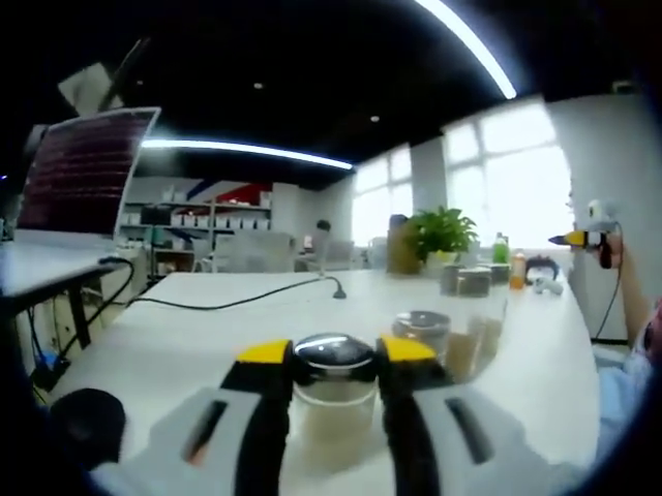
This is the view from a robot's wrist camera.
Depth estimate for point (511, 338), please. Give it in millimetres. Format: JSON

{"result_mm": 238}

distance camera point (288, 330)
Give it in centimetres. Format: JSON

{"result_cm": 33.5}

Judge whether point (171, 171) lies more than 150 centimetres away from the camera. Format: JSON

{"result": true}

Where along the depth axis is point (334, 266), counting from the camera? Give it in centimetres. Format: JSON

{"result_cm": 270.5}

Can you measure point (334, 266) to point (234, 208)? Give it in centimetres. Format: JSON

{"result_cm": 322.4}

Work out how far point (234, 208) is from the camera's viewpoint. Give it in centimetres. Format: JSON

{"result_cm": 458.5}

